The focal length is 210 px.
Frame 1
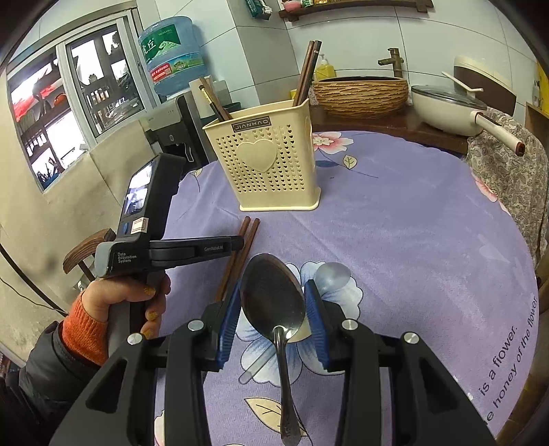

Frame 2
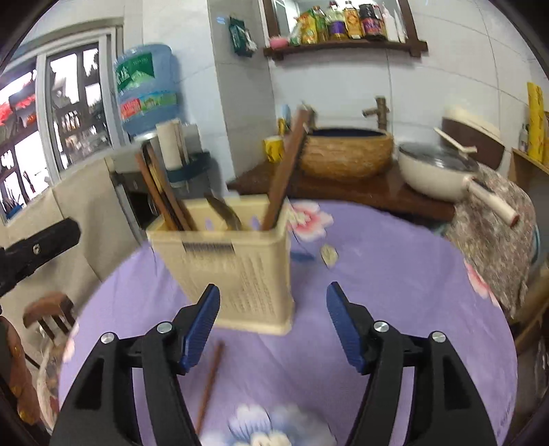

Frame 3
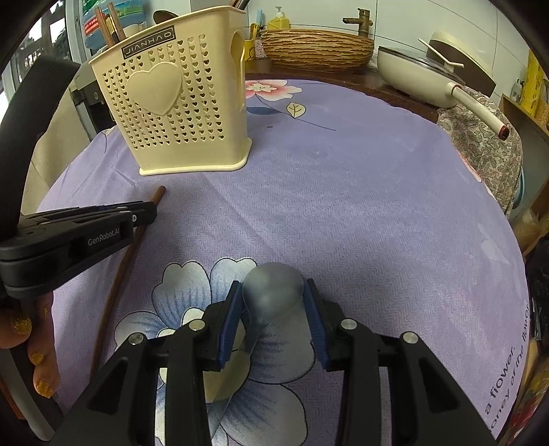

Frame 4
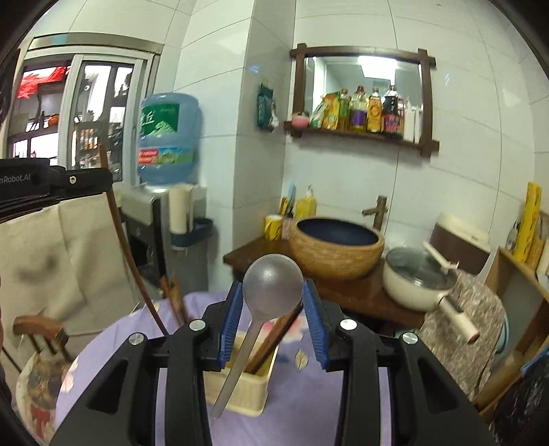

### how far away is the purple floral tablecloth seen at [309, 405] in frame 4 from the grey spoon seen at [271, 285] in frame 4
around 0.335 metres

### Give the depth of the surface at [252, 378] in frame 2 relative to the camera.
around 0.199 metres

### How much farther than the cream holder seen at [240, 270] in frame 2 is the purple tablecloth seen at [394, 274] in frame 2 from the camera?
around 0.101 metres

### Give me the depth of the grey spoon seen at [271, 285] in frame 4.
around 0.116 metres

